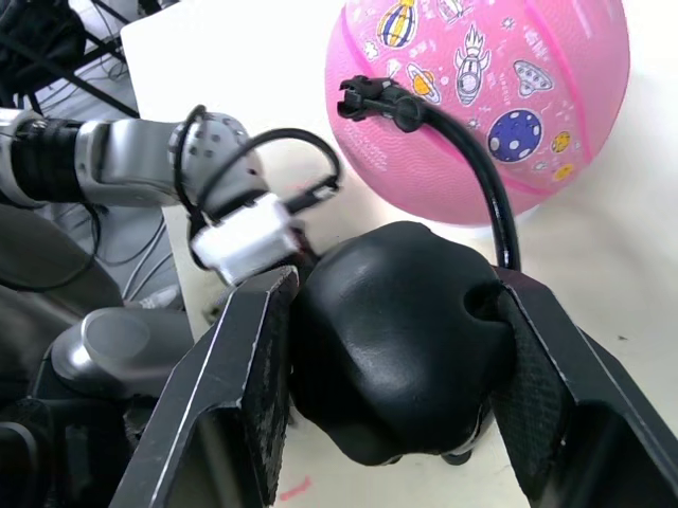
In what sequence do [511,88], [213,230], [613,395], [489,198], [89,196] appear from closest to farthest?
1. [613,395]
2. [489,198]
3. [511,88]
4. [213,230]
5. [89,196]

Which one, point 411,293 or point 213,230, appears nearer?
point 411,293

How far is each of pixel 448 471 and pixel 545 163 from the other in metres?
0.180

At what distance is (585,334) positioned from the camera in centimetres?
6.7

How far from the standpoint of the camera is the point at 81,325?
16.25 inches

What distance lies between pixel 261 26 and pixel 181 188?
0.381 metres

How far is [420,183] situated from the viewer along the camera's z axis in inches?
8.93

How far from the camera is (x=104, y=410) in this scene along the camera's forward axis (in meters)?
0.350

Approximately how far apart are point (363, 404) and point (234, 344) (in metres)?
0.025

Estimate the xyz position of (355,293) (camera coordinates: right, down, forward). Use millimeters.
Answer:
(3, 8, 79)

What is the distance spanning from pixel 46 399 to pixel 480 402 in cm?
43.5

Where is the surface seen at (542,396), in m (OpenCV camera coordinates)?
(0.032, 0.023, 0.065)

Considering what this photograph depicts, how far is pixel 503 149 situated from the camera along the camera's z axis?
204 millimetres

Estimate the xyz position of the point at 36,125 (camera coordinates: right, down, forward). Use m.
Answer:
(-0.212, -0.087, 0.287)

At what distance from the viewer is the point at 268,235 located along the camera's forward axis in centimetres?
22.6

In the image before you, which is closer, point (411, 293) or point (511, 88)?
point (411, 293)

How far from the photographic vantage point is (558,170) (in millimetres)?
220

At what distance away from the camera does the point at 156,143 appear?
0.943ft

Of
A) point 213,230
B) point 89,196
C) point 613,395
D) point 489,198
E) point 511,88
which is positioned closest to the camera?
point 613,395

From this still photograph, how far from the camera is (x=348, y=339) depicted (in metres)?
0.076

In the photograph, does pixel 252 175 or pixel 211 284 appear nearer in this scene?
pixel 252 175

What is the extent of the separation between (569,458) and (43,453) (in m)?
0.351

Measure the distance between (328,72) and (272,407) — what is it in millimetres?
222
